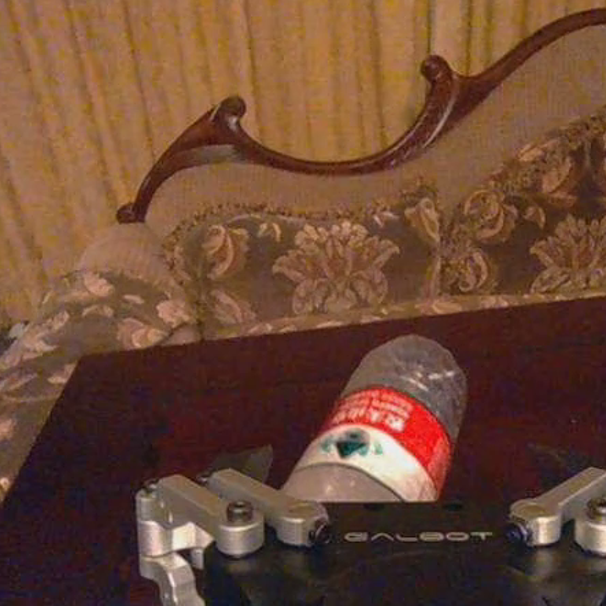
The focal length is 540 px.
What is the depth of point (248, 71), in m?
1.85
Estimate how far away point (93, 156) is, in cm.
188.8
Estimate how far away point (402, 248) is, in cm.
139.0
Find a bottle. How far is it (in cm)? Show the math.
Location: (381, 447)
Edge pixels: (336, 402), (447, 471)
Apparent size = sqrt((447 - 336)^2 + (471 - 402)^2) = 131 px
Physical size ≈ 6.0 cm
Depth = focal length * physical size / apparent size = 540 * 6.0 / 131 = 24.7 cm
